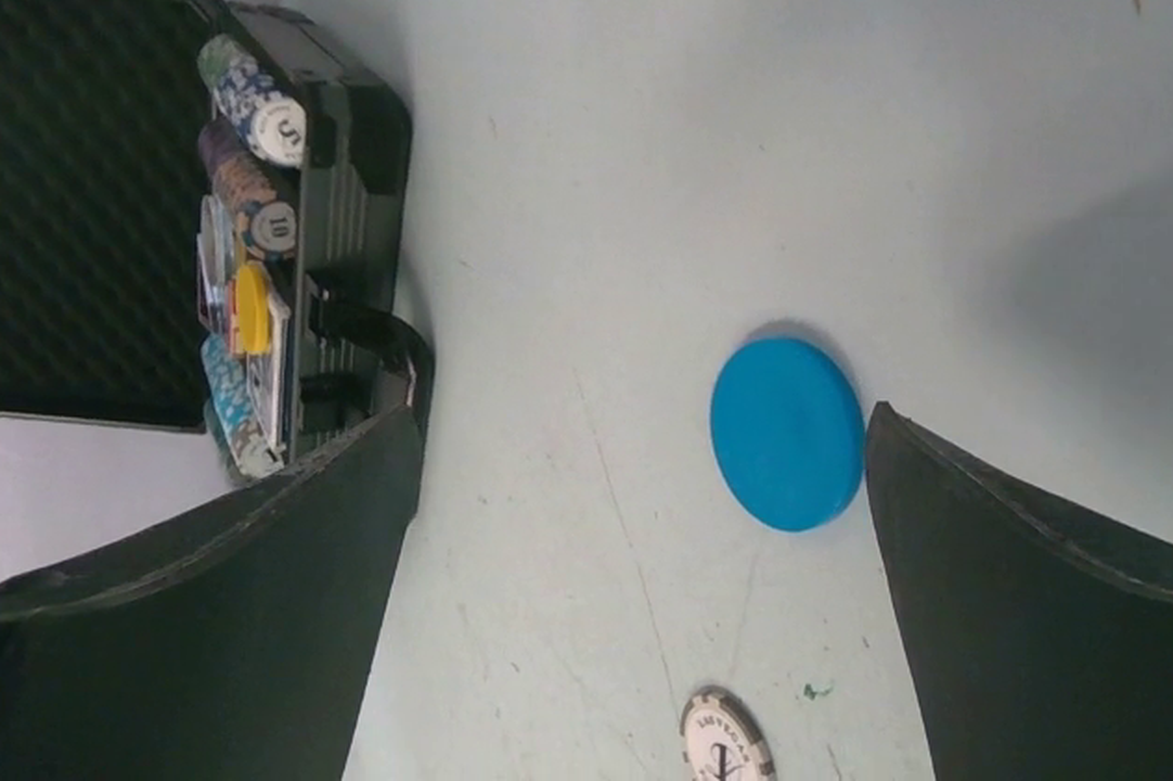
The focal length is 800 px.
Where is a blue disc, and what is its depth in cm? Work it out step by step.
Location: (786, 401)
Edges: (787, 338), (787, 529)
Size in the image = 529 - 338 = 191 px
True size ≈ 4.9 cm
Distance = focal length · true size / size in the image = 800 · 4.9 / 191 = 20.5 cm
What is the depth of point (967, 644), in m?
0.10
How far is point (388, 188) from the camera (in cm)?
39.7
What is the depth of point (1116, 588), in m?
0.07
